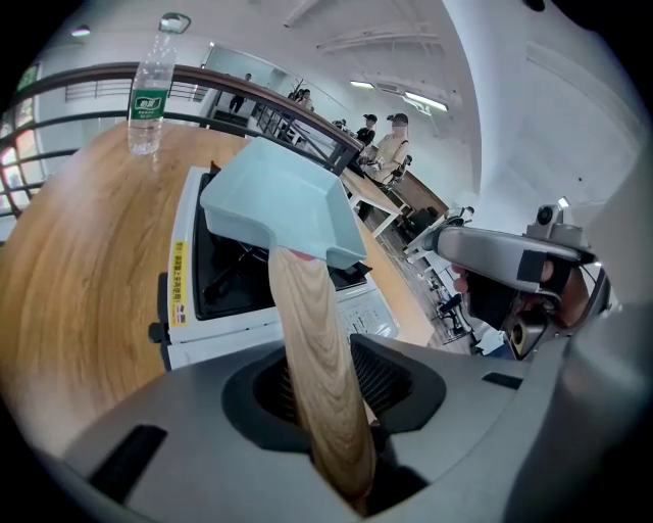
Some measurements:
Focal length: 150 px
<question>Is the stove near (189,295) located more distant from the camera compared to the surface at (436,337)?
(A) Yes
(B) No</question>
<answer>B</answer>
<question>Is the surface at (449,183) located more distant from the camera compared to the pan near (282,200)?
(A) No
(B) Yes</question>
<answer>B</answer>
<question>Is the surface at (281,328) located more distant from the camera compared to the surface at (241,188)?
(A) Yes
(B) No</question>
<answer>B</answer>
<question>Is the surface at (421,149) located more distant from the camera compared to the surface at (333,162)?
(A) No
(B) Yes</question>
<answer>B</answer>
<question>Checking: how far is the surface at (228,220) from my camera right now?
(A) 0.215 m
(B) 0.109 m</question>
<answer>B</answer>
